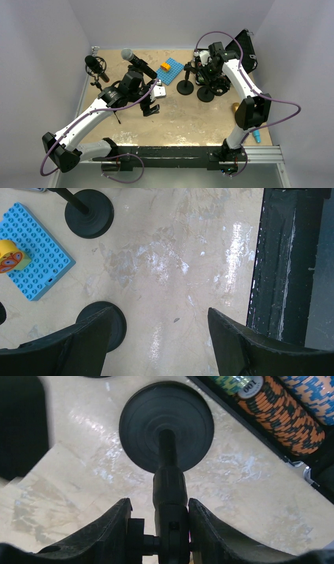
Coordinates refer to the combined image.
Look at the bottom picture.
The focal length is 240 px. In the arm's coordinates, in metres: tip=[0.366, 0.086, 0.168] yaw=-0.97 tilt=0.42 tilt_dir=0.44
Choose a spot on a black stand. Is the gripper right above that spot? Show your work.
Black stand: at (169, 487)
Going straight down, the gripper lands at: (158, 516)
Gap right in the image ≈ 0.009 m
Gap up in the image ≈ 0.013 m
Image right, in the arm's axes = (cos(yaw), sin(yaw)) = (cos(-0.97), sin(-0.97)) = (0.565, -0.825)
Image up, in the arm's axes = (-sin(yaw), cos(yaw)) = (0.825, 0.565)
Move = gap right * image right + gap up * image up = 0.009 * (0.565, -0.825) + 0.013 * (0.825, 0.565) = (0.016, 0.000) m
Target = tip + move = (0.366, 0.086) + (0.016, 0.000) = (0.382, 0.086) m
Distance to move = sqrt(0.016^2 + 0.000^2) = 0.016 m
Lined up (within 0.02 m)? 0.016 < 0.02, so yes
